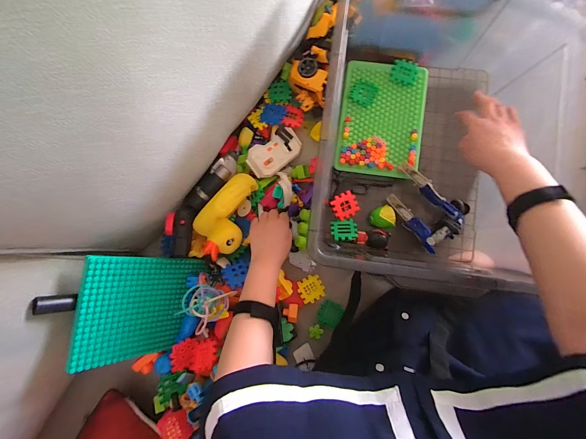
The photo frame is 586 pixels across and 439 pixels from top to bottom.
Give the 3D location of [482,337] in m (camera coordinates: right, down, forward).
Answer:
(0.326, 0.205, 0.495)

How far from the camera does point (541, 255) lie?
0.309 metres

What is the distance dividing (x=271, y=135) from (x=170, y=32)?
1.054ft

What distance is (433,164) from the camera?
650 mm

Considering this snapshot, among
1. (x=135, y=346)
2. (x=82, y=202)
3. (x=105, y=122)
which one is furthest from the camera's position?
(x=135, y=346)

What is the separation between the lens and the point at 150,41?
31.2 cm

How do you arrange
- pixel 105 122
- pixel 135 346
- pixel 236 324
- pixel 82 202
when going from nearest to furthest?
pixel 105 122 → pixel 82 202 → pixel 236 324 → pixel 135 346

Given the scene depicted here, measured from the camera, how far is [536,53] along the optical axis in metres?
0.546

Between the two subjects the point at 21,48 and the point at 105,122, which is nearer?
the point at 21,48

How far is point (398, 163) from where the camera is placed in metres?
0.603

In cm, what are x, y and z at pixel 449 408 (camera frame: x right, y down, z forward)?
(15.7, 19.0, 28.8)

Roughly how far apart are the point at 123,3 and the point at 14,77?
0.120 metres

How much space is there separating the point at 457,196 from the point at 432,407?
442mm

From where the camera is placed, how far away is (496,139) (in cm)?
40.5

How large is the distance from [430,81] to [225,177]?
506 mm

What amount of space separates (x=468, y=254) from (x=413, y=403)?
0.404 m

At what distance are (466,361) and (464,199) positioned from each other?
1.025ft

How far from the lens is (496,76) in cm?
62.0

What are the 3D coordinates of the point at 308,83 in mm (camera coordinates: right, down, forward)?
(31, -274, 577)

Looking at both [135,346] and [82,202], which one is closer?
[82,202]

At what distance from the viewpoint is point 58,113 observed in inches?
10.86

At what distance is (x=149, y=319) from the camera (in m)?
0.522
